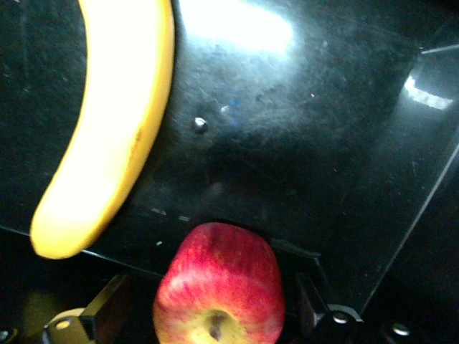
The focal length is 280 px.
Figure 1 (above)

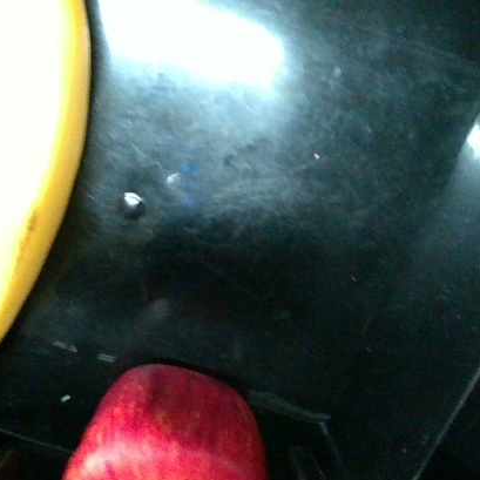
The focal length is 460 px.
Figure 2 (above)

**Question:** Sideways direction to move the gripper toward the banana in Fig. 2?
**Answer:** left

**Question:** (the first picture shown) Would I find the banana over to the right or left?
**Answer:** left

